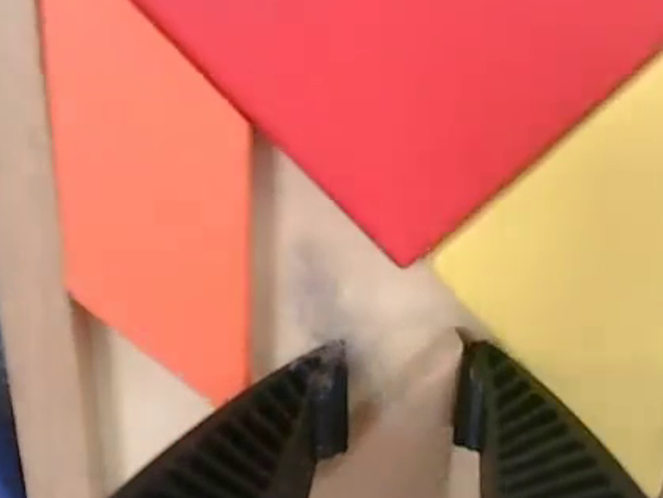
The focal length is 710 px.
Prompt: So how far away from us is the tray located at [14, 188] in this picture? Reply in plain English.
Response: It's roughly 10.3 cm from the lens.

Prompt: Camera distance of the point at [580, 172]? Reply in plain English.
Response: Roughly 11.4 cm from the viewpoint.

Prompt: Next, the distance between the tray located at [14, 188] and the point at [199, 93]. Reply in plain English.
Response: Somewhere around 2.9 cm.

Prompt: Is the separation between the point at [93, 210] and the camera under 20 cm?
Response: yes

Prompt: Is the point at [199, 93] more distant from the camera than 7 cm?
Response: yes

